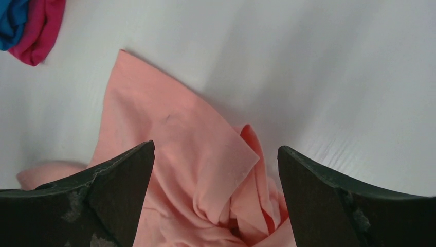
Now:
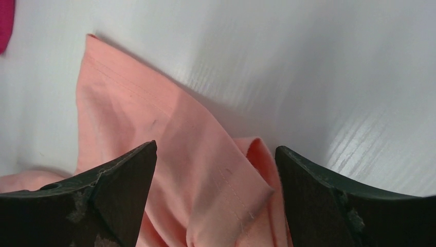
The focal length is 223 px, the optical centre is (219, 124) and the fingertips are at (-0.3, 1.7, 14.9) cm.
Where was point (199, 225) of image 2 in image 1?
[203, 189]
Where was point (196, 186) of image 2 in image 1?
[200, 161]
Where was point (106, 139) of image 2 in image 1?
[127, 129]
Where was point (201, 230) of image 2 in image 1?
[204, 193]
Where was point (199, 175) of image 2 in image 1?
[203, 153]
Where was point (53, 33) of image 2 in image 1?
[90, 47]
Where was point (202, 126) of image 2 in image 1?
[207, 119]
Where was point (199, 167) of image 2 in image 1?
[203, 147]
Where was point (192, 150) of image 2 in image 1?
[198, 136]
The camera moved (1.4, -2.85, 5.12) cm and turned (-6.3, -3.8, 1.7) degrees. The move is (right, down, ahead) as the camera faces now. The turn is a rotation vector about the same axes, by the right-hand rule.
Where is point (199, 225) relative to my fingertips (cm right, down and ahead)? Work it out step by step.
Same point in image 1: (203, 189)
Lens distortion: small
Corrected for the turn = (203, 189) rotated by (6.3, 3.8, -1.7) degrees = (220, 163)
Shift in y = 163 − 225 = -62 px
Pixels from centre = 163 − 124 = 39 px
Depth = (focal length × move down − pixels from centre × move ahead) ÷ shift = (223 × (-2.85) − 39 × 5.12) ÷ (-62) = (-635.55 − 199.68) ÷ (-62) = -835.23 ÷ (-62) = 13.5 cm
Right of the camera = (x − centre x) × depth ÷ focal length = (199 − 219) × 13.5 ÷ 223 = -1.2 cm
Down from the camera = (y − centre y) × depth ÷ focal length = (225 − 124) × 13.5 ÷ 223 = 6.1 cm
Offset = (right, down, depth) − fingertips = (-1.2, 6.1, 13.5) − (-0.3, 1.7, 14.9) = (-0.9, 4.4, -1.4) cm
Would the fingertips close on that exact spot? maybe
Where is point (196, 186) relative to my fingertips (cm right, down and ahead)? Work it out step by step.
Same point in image 1: (200, 161)
Lens distortion: small
Corrected for the turn = (200, 161) rotated by (6.3, 3.8, -1.7) degrees = (216, 136)
Shift in y = 136 − 186 = -50 px
Pixels from centre = 136 − 124 = 12 px
Depth = (focal length × move down − pixels from centre × move ahead) ÷ shift = (223 × (-2.85) − 12 × 5.12) ÷ (-50) = (-635.55 − 61.44) ÷ (-50) = -696.99 ÷ (-50) = 13.9 cm
Right of the camera = (x − centre x) × depth ÷ focal length = (196 − 219) × 13.9 ÷ 223 = -1.4 cm
Down from the camera = (y − centre y) × depth ÷ focal length = (186 − 124) × 13.9 ÷ 223 = 3.9 cm
Offset = (right, down, depth) − fingertips = (-1.4, 3.9, 13.9) − (-0.3, 1.7, 14.9) = (-1.1, 2.2, -1.0) cm
Would the fingertips close on that exact spot? yes
